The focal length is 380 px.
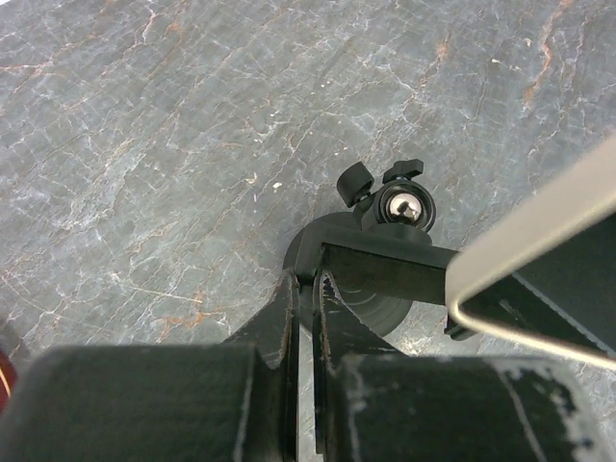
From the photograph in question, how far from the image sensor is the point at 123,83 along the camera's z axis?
37.6 centimetres

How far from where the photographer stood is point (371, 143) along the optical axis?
0.36 m

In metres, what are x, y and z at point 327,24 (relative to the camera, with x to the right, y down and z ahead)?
(0.015, -0.223, 0.402)

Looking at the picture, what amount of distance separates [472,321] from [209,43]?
399 millimetres

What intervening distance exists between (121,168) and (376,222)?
11.20 inches

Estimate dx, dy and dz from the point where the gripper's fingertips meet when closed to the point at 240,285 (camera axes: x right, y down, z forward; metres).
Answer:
(-0.061, 0.027, 0.172)

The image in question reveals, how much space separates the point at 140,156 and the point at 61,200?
0.08m

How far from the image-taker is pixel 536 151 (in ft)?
1.20

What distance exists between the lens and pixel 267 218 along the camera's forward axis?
339mm

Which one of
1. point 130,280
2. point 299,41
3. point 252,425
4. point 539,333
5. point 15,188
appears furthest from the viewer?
point 299,41

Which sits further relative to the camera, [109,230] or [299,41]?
[299,41]

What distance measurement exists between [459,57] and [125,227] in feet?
1.22

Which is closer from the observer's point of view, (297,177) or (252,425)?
(252,425)

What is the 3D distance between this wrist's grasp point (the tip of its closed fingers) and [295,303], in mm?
41

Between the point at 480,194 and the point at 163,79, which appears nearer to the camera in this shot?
the point at 480,194

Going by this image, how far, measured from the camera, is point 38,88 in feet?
1.22

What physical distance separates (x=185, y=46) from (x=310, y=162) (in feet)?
0.61

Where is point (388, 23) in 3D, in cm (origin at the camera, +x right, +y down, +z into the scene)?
(8.1, -22.6, 40.5)

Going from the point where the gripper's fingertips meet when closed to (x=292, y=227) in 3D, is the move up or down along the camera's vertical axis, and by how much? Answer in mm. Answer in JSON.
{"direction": "up", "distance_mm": 23}

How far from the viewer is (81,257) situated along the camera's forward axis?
0.33 metres

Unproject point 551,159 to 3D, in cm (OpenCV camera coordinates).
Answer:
(23.0, -7.1, 36.2)

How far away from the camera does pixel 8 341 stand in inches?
11.99

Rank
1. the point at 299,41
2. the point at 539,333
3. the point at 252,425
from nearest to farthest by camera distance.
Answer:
the point at 252,425, the point at 539,333, the point at 299,41

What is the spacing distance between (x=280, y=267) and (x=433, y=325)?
5.44 inches

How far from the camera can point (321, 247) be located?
13.7cm

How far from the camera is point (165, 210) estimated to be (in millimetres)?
339

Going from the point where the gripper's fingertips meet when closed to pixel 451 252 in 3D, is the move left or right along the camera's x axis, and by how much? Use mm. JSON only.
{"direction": "right", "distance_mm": 51}
